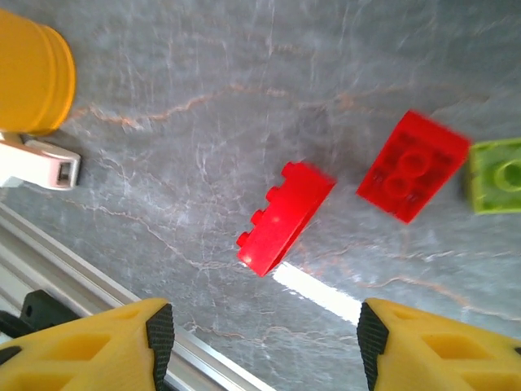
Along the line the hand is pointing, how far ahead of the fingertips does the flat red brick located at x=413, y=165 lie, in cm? About 7.2 cm along the axis.
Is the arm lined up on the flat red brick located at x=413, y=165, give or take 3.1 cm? no
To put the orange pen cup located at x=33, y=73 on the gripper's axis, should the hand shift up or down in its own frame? Move the gripper up.
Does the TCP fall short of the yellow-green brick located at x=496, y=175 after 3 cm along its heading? yes
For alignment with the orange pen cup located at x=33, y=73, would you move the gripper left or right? Left, that's it.
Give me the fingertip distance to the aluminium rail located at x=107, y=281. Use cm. I'd put it at 21.1 cm.
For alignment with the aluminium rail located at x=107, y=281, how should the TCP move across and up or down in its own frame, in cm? You'd move 12.8 cm left and 10.4 cm down.
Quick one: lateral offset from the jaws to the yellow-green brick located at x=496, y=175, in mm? Looks like 103 mm right.
